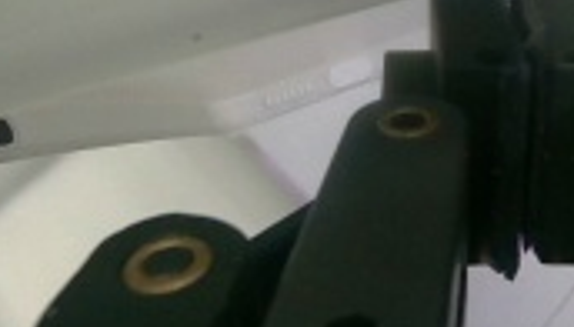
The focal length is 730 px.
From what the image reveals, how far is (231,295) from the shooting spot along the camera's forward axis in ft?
0.21

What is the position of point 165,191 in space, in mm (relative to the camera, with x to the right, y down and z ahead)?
(-45, 10, 303)

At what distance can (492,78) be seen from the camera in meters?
0.09

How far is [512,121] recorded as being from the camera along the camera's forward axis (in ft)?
0.28

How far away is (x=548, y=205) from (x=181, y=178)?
9.02 inches

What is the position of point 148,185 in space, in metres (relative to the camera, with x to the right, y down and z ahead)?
(-0.052, 0.008, 0.305)

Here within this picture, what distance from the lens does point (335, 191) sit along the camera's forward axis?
0.236 feet

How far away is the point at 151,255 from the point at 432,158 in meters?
0.03

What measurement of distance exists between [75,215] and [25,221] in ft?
0.06

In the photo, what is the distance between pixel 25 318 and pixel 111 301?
246 millimetres

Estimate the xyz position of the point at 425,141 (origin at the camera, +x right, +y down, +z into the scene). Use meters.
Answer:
(0.015, -0.002, 0.078)

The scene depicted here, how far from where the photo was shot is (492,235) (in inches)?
3.54

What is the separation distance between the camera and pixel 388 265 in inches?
2.45

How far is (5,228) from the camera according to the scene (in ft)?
1.00

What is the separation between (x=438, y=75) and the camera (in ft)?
0.29

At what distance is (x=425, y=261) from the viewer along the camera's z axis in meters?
0.06

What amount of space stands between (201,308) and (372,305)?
0.046 ft
